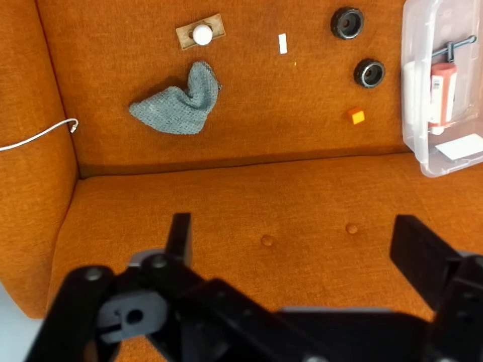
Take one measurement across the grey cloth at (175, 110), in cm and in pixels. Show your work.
Real span ≈ 16.3 cm
Edge pixels: (151, 127), (218, 83)
Span in the image = sqrt((218 - 151)^2 + (127 - 83)^2) = 80 px
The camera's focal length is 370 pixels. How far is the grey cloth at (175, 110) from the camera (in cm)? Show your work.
Distance = focal length * real span / span in the image = 370 * 16.3 / 80 = 75.4 cm
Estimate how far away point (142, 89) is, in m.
0.757
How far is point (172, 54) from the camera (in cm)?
73.2
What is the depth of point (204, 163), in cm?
86.1
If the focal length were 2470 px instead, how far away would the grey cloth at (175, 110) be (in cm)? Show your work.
Distance = focal length * real span / span in the image = 2470 * 16.3 / 80 = 503.3 cm
